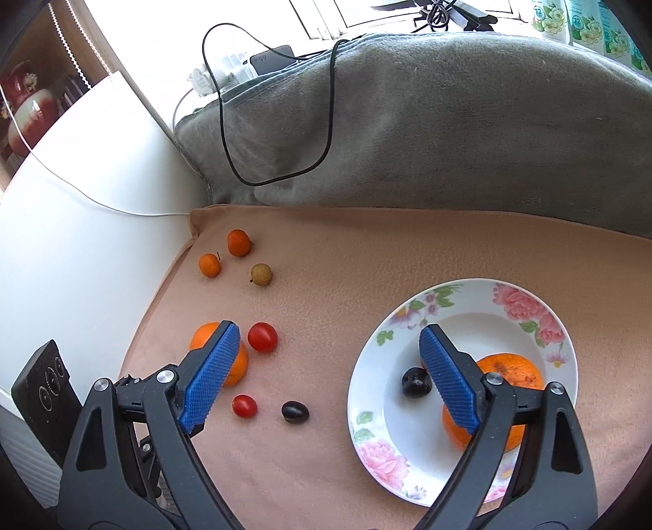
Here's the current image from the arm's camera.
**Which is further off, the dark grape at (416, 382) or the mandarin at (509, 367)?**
dark grape

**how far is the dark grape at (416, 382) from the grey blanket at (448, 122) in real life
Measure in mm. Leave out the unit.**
200

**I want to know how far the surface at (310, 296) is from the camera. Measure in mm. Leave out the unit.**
277

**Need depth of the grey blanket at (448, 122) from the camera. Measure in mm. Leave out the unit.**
160

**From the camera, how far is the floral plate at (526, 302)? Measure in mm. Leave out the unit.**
150

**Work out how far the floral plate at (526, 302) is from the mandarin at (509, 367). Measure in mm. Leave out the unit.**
68

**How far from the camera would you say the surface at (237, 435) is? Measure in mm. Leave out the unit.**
201

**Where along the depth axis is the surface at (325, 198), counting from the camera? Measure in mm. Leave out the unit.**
298

